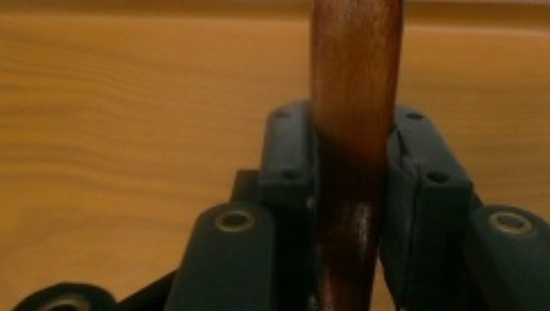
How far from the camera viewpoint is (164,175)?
0.21 meters

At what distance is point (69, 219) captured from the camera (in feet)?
0.72

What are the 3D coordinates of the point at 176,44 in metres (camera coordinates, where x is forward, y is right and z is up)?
(0.238, -0.048, 0.054)

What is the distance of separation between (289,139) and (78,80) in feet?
0.64

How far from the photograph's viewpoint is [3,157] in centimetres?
24.5

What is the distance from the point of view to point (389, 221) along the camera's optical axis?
0.283 ft

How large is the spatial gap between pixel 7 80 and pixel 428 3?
21.7 centimetres

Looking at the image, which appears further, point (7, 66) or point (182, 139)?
point (7, 66)

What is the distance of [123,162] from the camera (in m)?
0.22

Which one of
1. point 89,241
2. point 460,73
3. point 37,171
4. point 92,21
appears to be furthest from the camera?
point 92,21

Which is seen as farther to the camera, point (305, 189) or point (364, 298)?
point (364, 298)

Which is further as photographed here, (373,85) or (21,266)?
(21,266)

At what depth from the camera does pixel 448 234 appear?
75mm

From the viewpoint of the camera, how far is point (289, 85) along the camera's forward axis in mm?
211

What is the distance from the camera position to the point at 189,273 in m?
0.06

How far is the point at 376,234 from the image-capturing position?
9.1cm

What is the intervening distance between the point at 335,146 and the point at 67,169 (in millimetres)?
180

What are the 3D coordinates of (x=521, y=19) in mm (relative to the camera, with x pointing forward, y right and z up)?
(185, 96, 53)

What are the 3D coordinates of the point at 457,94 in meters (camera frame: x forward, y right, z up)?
(0.186, 0.071, 0.024)

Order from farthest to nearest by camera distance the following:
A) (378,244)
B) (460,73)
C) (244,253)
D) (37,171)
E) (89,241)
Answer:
(37,171)
(89,241)
(460,73)
(378,244)
(244,253)

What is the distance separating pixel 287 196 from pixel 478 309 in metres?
0.03

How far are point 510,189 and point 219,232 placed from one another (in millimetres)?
132

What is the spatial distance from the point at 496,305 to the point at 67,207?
0.659 ft
